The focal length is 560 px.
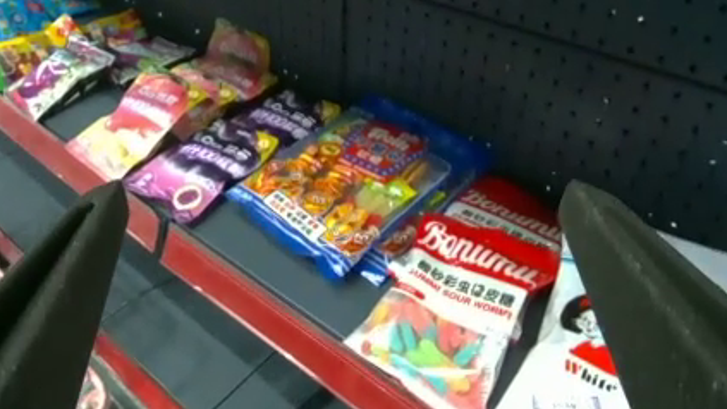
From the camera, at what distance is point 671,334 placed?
9.6 centimetres

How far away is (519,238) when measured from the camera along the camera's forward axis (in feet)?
1.79

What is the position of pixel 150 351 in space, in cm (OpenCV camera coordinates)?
(-35.7, 24.8, 91.6)

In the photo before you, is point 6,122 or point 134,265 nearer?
point 6,122

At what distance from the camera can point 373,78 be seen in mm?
706

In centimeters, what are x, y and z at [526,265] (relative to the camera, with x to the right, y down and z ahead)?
(13.7, 5.2, 50.0)

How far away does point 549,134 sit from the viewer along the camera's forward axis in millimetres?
608

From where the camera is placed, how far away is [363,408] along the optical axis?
1.564 ft

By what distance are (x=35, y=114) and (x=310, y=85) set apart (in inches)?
14.30

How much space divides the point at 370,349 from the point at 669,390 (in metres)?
0.39

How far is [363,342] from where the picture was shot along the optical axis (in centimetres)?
47.6

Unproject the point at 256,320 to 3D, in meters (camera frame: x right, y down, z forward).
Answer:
(-0.100, 0.110, 0.527)

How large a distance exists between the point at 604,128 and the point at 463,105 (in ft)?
0.48

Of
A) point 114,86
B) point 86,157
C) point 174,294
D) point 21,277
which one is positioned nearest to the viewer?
point 21,277

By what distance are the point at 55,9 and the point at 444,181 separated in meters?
0.74

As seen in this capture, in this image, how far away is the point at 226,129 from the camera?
68.8 cm

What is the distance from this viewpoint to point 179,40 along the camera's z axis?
90.7 centimetres

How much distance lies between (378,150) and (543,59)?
18.2 centimetres

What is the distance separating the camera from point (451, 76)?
640mm

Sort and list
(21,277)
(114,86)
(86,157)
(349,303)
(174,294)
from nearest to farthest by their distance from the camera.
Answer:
(21,277)
(349,303)
(86,157)
(114,86)
(174,294)

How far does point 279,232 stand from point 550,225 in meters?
0.27

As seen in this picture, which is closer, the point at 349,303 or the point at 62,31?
the point at 349,303

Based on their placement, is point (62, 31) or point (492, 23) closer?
point (492, 23)
